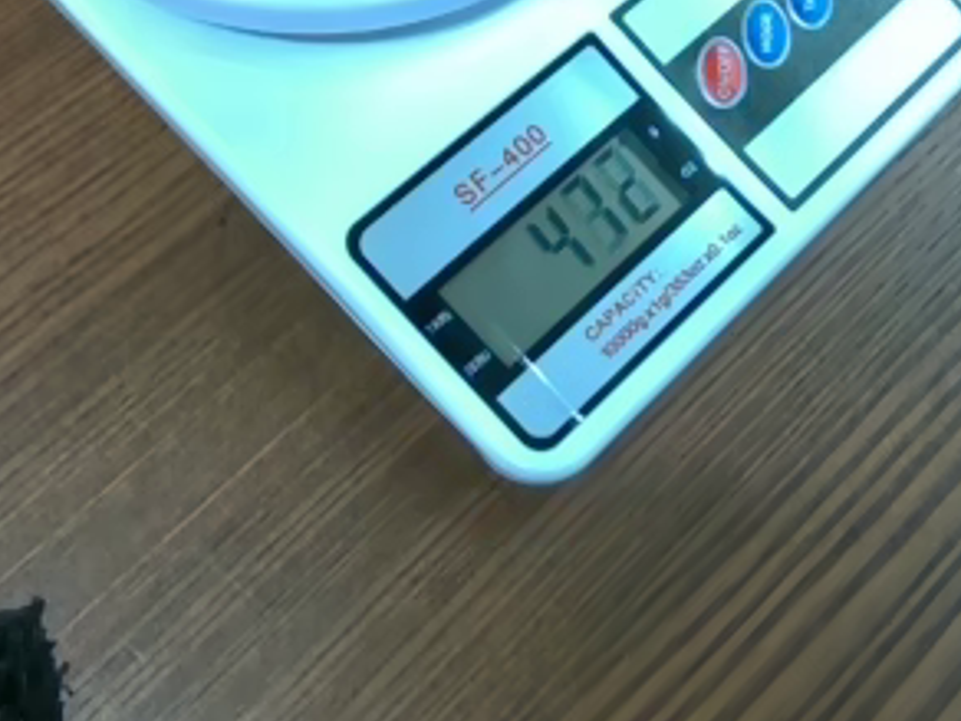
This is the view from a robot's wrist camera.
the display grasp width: 19 millimeters
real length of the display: 49 millimeters
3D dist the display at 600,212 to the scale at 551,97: 25 millimeters
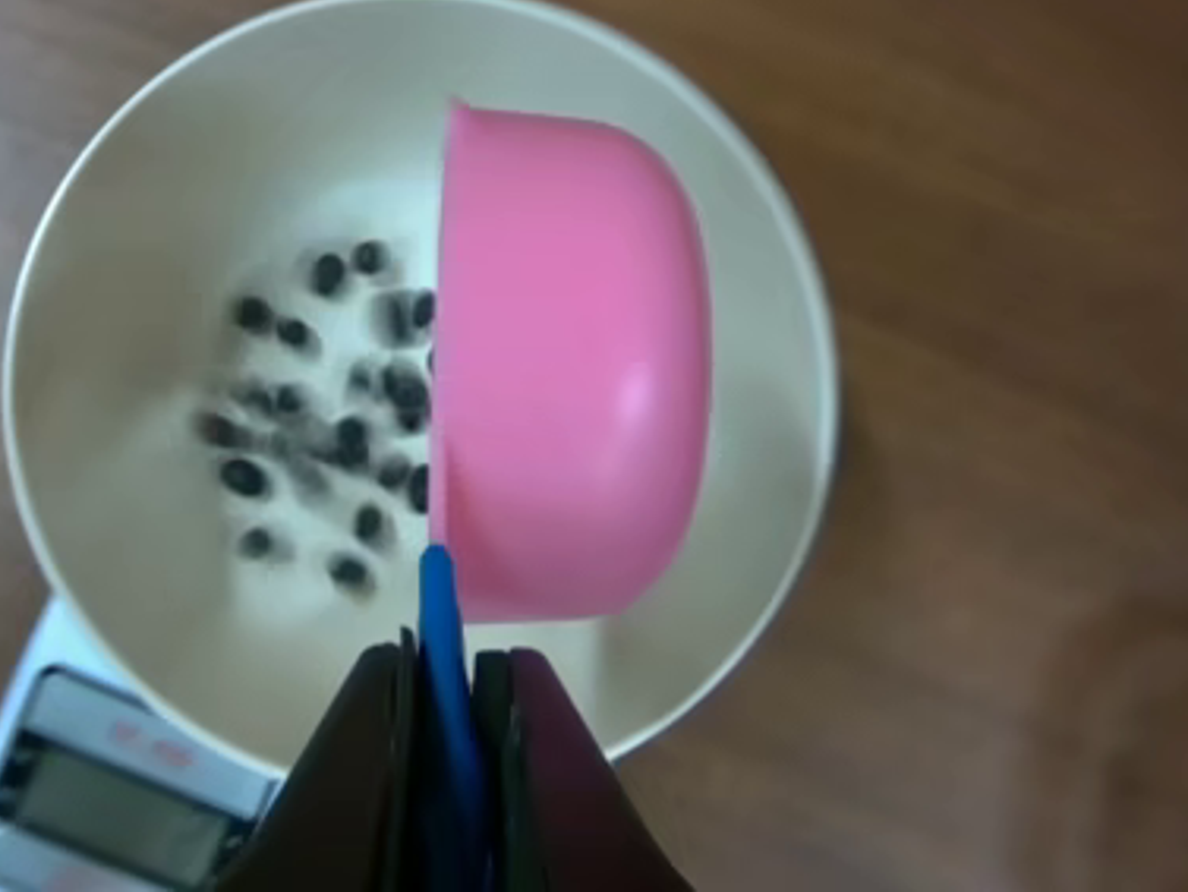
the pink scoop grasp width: 33 millimeters
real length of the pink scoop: 61 millimeters
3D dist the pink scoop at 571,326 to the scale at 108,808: 217 millimeters
